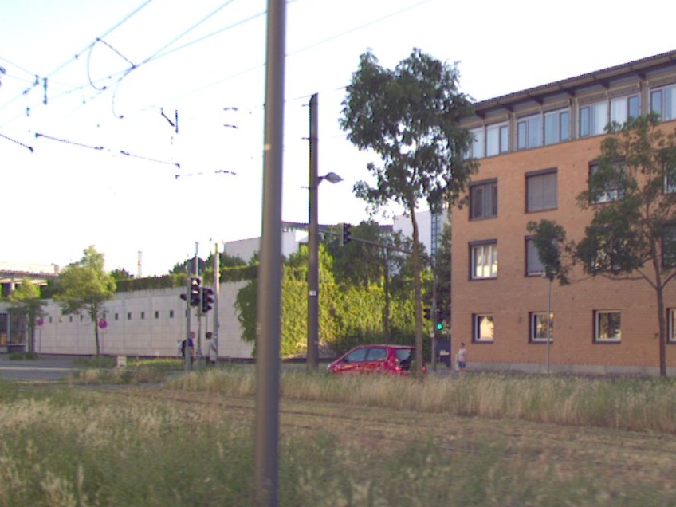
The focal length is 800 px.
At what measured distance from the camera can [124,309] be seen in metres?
71.9

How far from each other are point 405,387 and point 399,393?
0.63 ft

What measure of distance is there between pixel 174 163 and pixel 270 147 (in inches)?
653

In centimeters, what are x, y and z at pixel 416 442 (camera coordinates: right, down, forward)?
(101, 234, 998)

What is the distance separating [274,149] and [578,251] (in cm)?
2517

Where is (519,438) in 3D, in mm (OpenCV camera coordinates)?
(2419, 2376, 10229)

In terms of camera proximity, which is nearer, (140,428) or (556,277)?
(140,428)

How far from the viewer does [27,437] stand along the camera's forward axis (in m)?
8.45

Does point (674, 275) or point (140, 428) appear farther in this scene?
point (674, 275)

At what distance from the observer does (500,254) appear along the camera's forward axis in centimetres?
4057

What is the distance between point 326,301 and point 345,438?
50.2m

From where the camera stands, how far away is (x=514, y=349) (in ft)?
129

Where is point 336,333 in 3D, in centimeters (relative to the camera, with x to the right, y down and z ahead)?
(5, 593, 6077)

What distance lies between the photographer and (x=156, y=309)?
222 feet

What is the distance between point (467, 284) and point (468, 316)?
166 centimetres

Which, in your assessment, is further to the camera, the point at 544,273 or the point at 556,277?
the point at 556,277

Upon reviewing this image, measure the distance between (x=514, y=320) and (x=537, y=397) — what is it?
87.1 ft

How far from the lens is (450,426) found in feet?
38.7

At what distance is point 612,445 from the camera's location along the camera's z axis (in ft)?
30.7

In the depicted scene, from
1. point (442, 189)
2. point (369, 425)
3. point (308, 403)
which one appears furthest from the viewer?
point (442, 189)

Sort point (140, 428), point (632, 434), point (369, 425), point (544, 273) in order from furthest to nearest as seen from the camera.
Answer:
point (544, 273)
point (369, 425)
point (632, 434)
point (140, 428)

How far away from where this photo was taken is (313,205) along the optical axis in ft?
76.9

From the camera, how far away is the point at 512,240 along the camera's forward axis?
40041 mm
